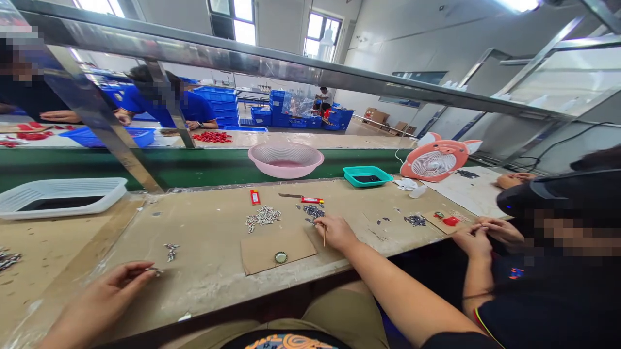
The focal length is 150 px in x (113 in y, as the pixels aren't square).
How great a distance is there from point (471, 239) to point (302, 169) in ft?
2.058

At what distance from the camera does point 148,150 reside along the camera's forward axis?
77.9cm

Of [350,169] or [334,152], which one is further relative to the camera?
[334,152]

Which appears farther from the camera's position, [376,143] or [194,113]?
[376,143]

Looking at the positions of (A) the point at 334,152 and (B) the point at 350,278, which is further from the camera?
(A) the point at 334,152

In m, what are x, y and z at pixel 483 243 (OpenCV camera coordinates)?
(0.510, 0.249, 0.436)

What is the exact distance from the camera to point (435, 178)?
82.4 centimetres

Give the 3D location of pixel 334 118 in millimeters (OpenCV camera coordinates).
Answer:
(725, -2060, 3930)

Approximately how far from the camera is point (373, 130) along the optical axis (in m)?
5.130

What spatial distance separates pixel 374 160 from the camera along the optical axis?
1015 millimetres

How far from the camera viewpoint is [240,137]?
1.027 m

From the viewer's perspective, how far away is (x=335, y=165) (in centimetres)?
88.7

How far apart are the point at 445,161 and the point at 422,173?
0.390 ft

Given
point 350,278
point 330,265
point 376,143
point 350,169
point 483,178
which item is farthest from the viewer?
point 376,143

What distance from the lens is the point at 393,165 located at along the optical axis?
965mm

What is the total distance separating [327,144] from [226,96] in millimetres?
1497

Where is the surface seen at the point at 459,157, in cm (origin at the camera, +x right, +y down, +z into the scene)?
(73.0, -12.9, 72.3)

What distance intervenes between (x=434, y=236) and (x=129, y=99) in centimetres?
167.8

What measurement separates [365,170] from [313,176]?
0.260 m

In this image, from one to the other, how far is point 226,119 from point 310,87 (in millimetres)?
3272

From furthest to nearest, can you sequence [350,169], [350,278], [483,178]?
1. [483,178]
2. [350,169]
3. [350,278]

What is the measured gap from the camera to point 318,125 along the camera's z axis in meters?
3.548

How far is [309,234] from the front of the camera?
0.441 meters
